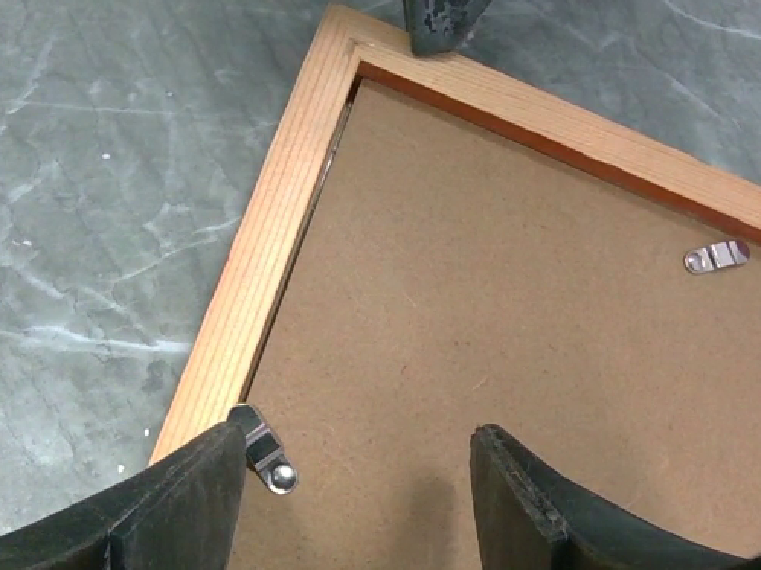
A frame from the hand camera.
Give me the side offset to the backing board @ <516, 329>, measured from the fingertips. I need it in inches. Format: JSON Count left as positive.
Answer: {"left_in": -1.7}
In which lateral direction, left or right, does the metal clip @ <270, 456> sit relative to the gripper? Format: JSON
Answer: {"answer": "left"}
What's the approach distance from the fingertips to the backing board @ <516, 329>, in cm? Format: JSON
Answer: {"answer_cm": 4.1}
